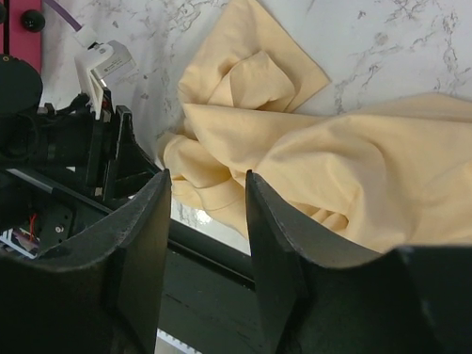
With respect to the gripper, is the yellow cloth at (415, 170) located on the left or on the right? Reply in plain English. Right, judging by the image.
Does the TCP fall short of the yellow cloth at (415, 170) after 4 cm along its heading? Yes
